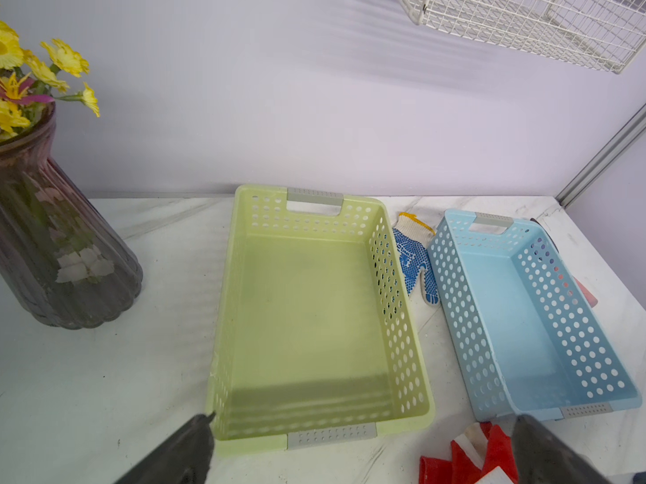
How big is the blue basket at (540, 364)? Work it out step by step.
True size ≈ 30.1 cm
Edges: (503, 216), (560, 418)
Apparent size = √((560 − 503)² + (418 − 216)²) = 210 px
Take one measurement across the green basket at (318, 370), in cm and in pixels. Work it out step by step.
True size ≈ 29.2 cm
Edges: (289, 189), (325, 442)
Apparent size = √((325 − 289)² + (442 − 189)²) = 256 px
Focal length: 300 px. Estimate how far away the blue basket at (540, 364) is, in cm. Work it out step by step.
Distance from the camera = focal length × true size ÷ apparent size = 300 × 30.1 ÷ 210 = 43.0 cm
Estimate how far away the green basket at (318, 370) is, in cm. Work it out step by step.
Distance from the camera = focal length × true size ÷ apparent size = 300 × 29.2 ÷ 256 = 34.2 cm
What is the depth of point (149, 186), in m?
0.464
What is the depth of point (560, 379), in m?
0.464
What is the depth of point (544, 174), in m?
0.740
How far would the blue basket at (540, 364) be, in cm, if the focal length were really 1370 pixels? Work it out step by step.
Distance from the camera = focal length × true size ÷ apparent size = 1370 × 30.1 ÷ 210 = 196.4 cm
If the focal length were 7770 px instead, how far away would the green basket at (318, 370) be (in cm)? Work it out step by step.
Distance from the camera = focal length × true size ÷ apparent size = 7770 × 29.2 ÷ 256 = 886.3 cm
